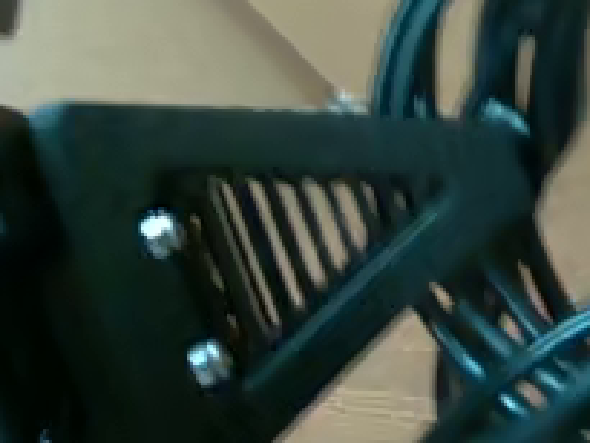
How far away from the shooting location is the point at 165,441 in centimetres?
14.2

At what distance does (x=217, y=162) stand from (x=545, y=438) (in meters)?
0.07

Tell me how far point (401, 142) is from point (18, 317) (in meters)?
0.07

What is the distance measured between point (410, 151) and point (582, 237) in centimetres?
58.1

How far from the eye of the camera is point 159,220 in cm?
14.5

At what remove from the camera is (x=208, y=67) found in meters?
1.14

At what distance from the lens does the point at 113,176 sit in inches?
5.62

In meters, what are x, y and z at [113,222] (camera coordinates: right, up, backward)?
(-0.027, 0.000, -0.142)

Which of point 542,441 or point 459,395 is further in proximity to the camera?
point 459,395

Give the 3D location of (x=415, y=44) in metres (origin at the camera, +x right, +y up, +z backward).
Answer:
(0.021, 0.031, -0.159)

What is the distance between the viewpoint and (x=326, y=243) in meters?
0.16

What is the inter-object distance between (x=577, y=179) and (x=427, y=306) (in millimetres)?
625

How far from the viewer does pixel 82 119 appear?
142mm

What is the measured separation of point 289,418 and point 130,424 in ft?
0.08

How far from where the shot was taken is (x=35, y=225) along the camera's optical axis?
0.13m

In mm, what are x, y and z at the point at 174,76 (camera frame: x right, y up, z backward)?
(-141, 174, -1122)

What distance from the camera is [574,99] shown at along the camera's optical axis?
0.15m

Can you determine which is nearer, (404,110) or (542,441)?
(542,441)

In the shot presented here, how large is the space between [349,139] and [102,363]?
0.05 meters

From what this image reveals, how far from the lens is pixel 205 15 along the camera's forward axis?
3.758ft
